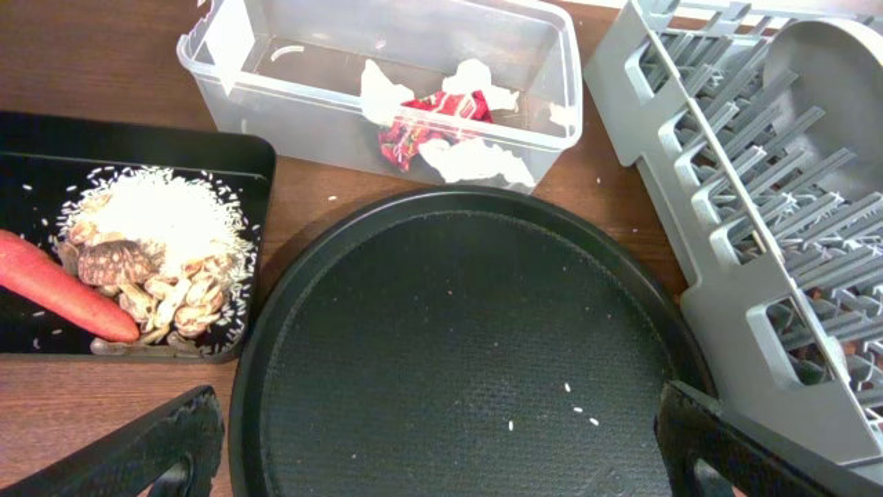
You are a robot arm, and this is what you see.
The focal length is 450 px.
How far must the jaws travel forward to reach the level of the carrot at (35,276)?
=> 17.6 centimetres along the approach axis.
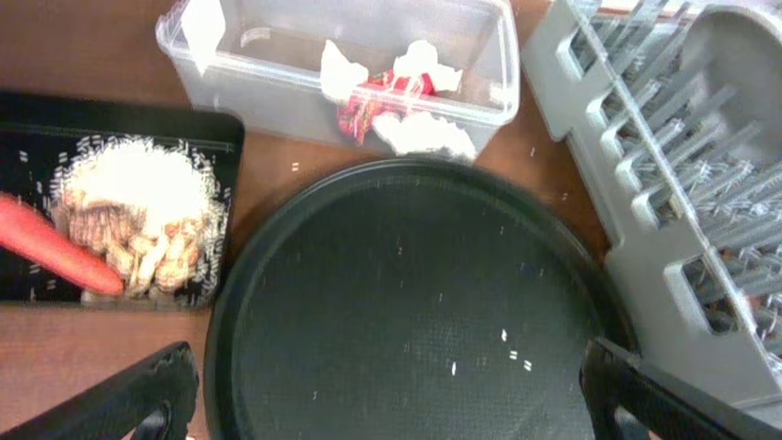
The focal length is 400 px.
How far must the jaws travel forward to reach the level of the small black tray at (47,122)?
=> 28.6 centimetres along the approach axis.
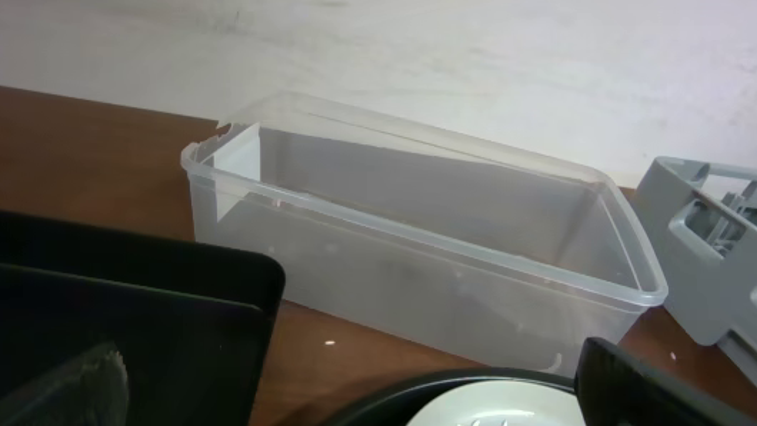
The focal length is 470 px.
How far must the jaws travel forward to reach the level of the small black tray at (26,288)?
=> 18.1 centimetres along the approach axis.
